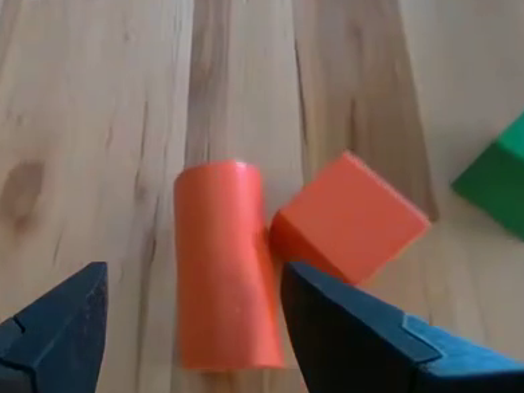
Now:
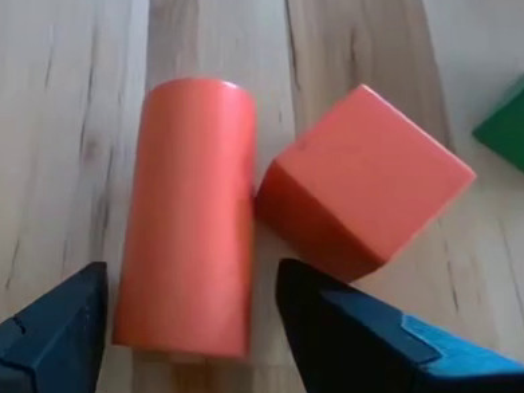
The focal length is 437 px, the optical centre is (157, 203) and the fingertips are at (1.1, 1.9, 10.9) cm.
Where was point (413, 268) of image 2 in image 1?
[390, 293]
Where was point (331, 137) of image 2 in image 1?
[319, 194]
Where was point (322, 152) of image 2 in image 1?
[312, 205]
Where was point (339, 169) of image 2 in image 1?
[325, 217]
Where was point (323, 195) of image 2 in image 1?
[312, 236]
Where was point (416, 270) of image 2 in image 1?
[394, 294]
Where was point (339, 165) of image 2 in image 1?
[325, 214]
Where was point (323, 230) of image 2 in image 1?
[314, 262]
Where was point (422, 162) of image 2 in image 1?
[389, 213]
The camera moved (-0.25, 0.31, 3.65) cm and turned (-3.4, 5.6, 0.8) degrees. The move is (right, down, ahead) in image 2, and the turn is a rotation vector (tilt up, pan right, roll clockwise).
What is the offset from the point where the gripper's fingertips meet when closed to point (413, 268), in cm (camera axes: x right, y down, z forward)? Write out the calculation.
Same point in image 1: (390, 293)
Lens distortion: small
Without the rotation = (390, 293) rotated by (3.4, -5.6, -0.8) degrees = (337, 260)
Shift in x = 337 - 413 = -76 px
Pixels from centre = 337 - 157 = 180 px
Depth = (focal length * move right - pixels from centre * move ahead) / shift = (437 * (-0.25) - 180 * 3.65) / (-76) = (-109.25 - 657) / (-76) = -766.25 / (-76) = 10.1 cm
Right of the camera = (x - centre x) * depth / focal length = (413 - 157) * 10.1 / 437 = 5.9 cm
Down from the camera = (y - centre y) * depth / focal length = (268 - 203) * 10.1 / 437 = 1.5 cm
Offset = (right, down, depth) - fingertips = (5.9, 1.5, 10.1) - (1.1, 1.9, 10.9) = (4.8, -0.4, -0.8) cm
Between the fingers? maybe
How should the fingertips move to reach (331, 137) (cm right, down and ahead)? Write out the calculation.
Same point in image 1: (319, 194)
Lens distortion: small
Without the rotation = (319, 194) rotated by (3.4, -5.6, -0.8) degrees = (272, 167)
Shift in x = 272 - 331 = -59 px
Pixels from centre = 272 - 157 = 115 px
Depth = (focal length * move right - pixels from centre * move ahead) / shift = (437 * (-0.25) - 115 * 3.65) / (-59) = (-109.25 - 419.75) / (-59) = -529 / (-59) = 9.0 cm
Right of the camera = (x - centre x) * depth / focal length = (331 - 157) * 9.0 / 437 = 3.6 cm
Down from the camera = (y - centre y) * depth / focal length = (137 - 203) * 9.0 / 437 = -1.4 cm
Offset = (right, down, depth) - fingertips = (3.6, -1.4, 9.0) - (1.1, 1.9, 10.9) = (2.5, -3.3, -1.9) cm
Between the fingers? no
